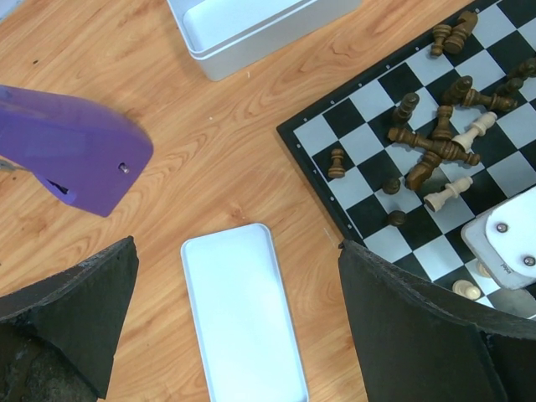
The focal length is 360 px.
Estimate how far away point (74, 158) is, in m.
0.335
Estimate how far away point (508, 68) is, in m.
0.332
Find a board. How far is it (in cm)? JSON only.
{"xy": [533, 146], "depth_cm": 32.1}
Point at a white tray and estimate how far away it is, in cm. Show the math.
Pixel: (250, 356)
Edge pixels: (196, 331), (288, 310)
Size in pixels = sqrt((288 - 196)^2 + (331 - 310)^2) = 94 px
Physical size ≈ 10.2 cm
Distance from the camera = focal length * physical size / size in pixels = 360 * 10.2 / 94 = 39.1 cm
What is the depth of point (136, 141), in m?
0.392
